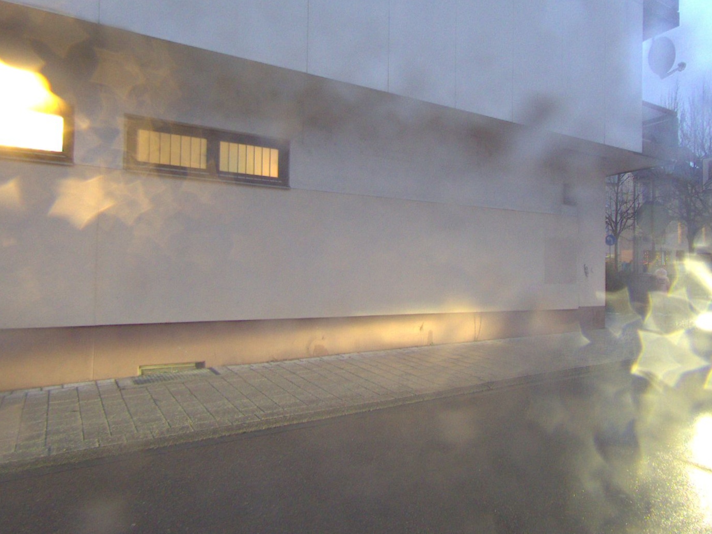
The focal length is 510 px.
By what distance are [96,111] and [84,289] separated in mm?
2069

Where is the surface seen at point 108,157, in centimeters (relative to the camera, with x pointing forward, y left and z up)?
(630, 303, 128)

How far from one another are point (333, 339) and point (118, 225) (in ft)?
11.0

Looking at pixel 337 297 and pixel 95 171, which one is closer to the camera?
pixel 95 171

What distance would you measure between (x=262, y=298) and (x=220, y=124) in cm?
239

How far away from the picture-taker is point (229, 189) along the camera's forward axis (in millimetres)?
7034

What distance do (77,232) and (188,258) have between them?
1309 mm

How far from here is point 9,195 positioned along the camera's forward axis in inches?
229

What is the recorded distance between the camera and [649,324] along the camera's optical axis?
10931 mm

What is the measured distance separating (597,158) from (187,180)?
349 inches

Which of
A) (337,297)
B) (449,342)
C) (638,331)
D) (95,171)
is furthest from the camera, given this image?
(638,331)

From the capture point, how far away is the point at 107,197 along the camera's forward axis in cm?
628

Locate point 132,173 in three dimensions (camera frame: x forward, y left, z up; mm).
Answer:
(6413, 2784, 1122)

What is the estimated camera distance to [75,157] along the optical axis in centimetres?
612

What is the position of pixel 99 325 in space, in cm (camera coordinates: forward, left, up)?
(628, 310, -67)

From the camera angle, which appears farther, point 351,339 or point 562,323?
point 562,323

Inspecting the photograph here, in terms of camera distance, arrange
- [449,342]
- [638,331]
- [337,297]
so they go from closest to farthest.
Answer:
1. [337,297]
2. [449,342]
3. [638,331]

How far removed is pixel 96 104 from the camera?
6.25 meters

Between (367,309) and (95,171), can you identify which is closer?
(95,171)

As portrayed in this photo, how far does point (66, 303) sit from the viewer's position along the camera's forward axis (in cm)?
608

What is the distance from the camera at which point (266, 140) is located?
24.2 feet

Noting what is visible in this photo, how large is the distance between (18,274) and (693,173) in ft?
47.2

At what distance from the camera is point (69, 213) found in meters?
6.09
